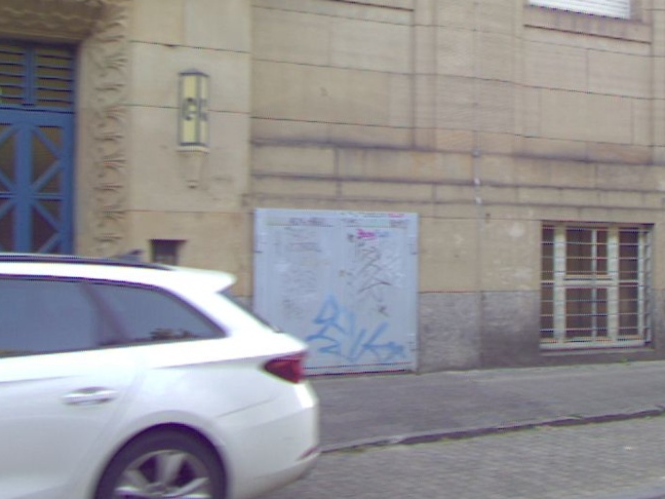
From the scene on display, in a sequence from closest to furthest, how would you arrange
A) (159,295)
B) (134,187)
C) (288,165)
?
(159,295)
(134,187)
(288,165)

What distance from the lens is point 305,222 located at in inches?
389

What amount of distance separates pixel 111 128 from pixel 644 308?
6.66m

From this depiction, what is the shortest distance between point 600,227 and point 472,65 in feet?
8.23

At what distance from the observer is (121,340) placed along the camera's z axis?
16.1 feet

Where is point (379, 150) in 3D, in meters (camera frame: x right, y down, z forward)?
(0.48, -0.98, 10.31)

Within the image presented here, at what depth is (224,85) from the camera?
941 centimetres

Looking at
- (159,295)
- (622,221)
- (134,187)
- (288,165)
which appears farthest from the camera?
(622,221)

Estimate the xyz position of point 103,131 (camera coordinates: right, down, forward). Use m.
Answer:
(-2.06, -1.02, 9.10)

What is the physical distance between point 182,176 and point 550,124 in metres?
4.58

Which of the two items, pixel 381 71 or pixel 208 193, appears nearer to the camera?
pixel 208 193

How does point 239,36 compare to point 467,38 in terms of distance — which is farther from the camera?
point 467,38

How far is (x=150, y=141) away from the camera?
9.08m

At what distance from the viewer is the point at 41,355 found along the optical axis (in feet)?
15.3

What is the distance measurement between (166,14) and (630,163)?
5845mm

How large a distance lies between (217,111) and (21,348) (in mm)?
5087

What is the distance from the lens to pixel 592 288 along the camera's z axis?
467 inches

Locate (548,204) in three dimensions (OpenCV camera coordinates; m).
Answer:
(2.42, -0.49, 11.29)

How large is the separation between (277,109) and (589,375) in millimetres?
4048

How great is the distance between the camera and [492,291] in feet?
35.8

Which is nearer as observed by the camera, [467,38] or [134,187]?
[134,187]

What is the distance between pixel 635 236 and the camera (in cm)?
1204

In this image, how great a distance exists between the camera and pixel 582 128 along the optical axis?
38.7ft
